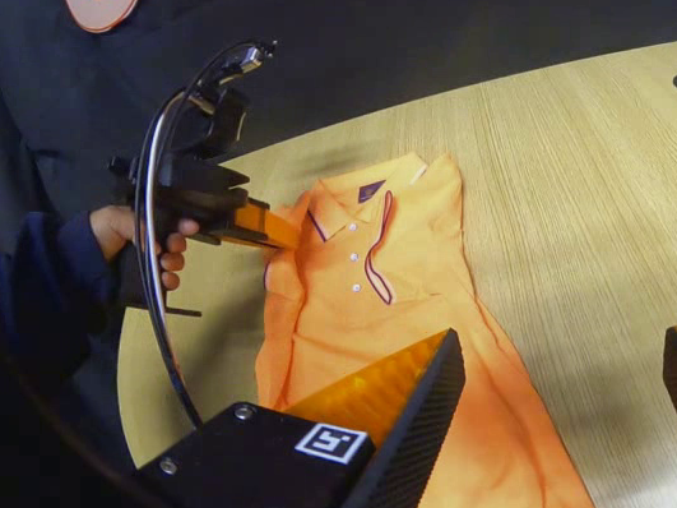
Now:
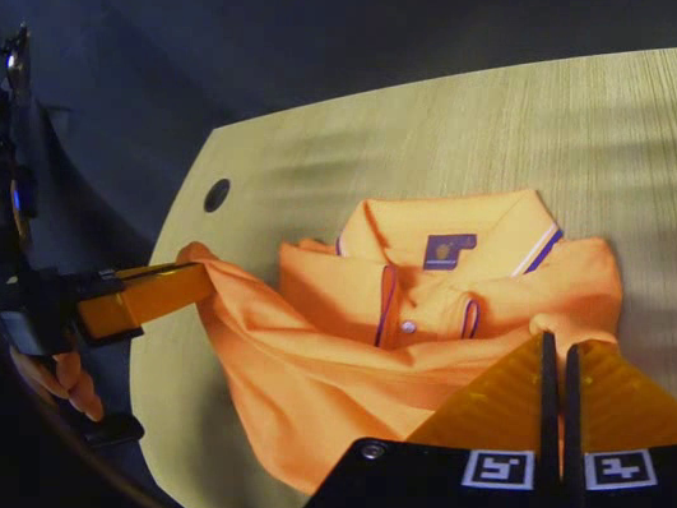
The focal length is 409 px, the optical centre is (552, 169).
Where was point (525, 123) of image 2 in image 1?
[407, 129]
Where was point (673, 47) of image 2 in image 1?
[488, 80]
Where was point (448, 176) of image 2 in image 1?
[366, 160]
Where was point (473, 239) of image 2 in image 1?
[383, 182]
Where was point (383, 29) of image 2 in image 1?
[320, 84]
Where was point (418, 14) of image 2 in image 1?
[342, 73]
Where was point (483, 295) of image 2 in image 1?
[394, 198]
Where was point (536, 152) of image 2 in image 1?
[414, 140]
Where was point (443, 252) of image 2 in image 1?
[368, 192]
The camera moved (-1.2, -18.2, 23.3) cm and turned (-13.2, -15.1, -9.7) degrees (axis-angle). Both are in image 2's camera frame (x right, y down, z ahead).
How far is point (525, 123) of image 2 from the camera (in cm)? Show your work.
Same point in image 1: (407, 129)
Lens distortion: too large to triangulate
Depth by eye ≈ 35.2 cm
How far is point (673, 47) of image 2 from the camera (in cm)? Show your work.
Same point in image 1: (488, 80)
Lens distortion: too large to triangulate
Depth by eye ≈ 36.4 cm
